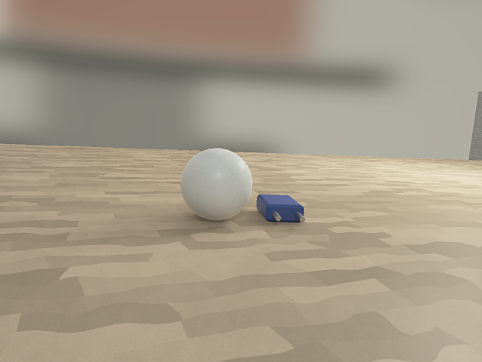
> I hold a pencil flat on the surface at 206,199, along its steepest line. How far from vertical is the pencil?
about 15°
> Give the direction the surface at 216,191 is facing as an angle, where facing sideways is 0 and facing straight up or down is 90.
about 1°
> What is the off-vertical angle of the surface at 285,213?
about 0°
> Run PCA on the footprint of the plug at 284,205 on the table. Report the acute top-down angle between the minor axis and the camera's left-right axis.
about 8°
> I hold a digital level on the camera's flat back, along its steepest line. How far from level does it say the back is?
about 82°
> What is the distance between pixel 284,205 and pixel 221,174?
about 6cm
